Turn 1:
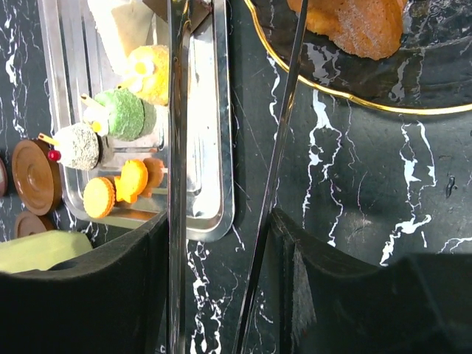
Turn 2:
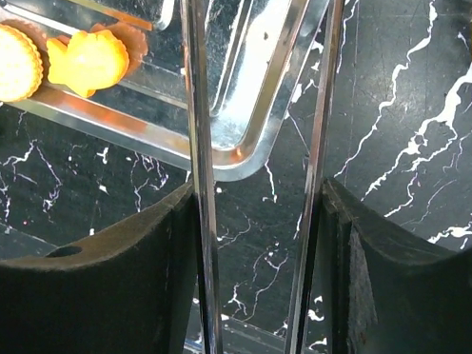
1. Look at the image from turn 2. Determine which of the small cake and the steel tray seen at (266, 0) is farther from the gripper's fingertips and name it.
the small cake
